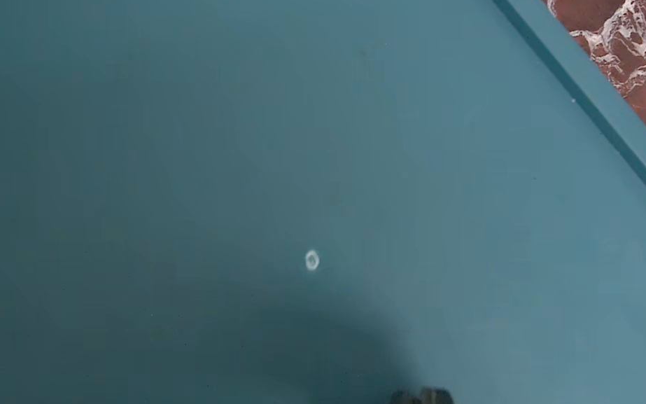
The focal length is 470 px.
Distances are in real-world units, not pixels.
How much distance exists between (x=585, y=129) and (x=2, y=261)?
131mm

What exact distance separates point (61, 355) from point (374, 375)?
0.179ft

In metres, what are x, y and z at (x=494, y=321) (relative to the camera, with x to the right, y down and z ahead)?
(0.039, 0.025, 0.104)

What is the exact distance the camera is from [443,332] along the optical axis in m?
0.102

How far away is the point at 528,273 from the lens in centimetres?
10.7

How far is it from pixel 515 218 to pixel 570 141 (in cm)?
2.8

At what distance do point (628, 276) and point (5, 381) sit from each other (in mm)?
130

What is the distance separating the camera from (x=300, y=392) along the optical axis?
9.6 centimetres

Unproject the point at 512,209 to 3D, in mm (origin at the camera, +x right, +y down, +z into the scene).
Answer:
(47, 2, 110)

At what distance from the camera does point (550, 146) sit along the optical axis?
4.53 inches

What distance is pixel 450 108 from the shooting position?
4.49 inches

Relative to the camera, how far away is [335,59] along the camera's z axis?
0.371 feet

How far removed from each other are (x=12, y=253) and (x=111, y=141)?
0.078 feet

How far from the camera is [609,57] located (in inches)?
15.17

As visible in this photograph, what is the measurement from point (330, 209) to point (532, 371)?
0.185 ft

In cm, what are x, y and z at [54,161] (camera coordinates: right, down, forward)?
(-5.0, -0.8, 10.2)

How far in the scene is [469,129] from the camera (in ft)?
0.373

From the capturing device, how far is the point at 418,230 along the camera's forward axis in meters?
0.107
